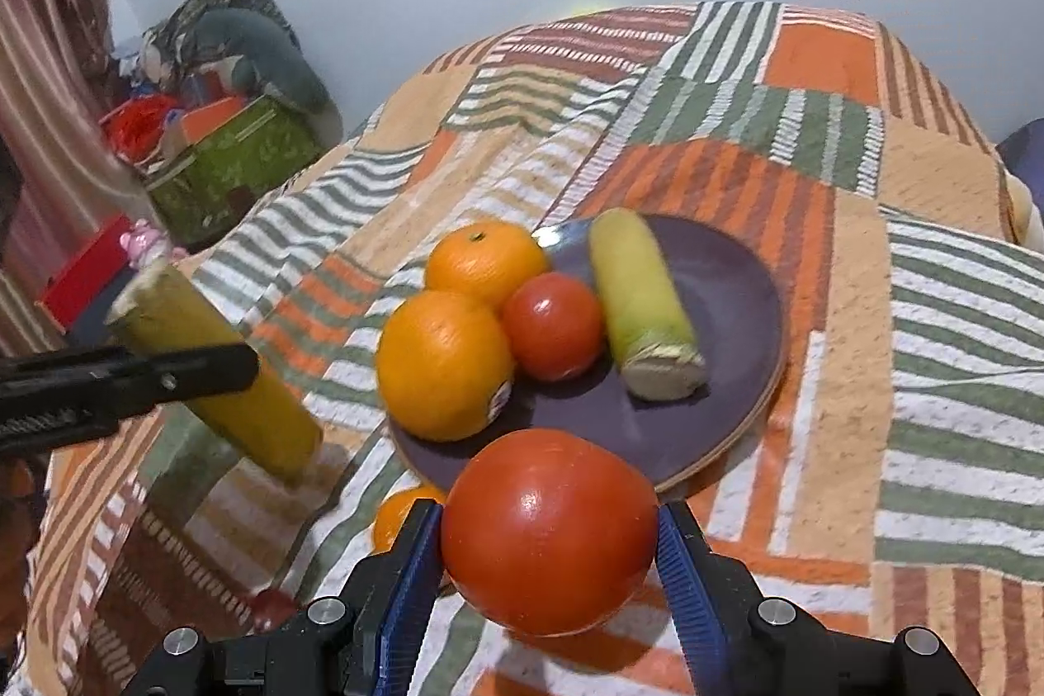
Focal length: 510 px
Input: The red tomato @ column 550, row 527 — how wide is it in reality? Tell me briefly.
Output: The red tomato @ column 550, row 527: about 47 millimetres.
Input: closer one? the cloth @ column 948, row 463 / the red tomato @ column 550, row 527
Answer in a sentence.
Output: It's the red tomato.
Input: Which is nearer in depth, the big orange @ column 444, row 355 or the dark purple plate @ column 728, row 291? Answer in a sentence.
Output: Pretty sure it's the big orange.
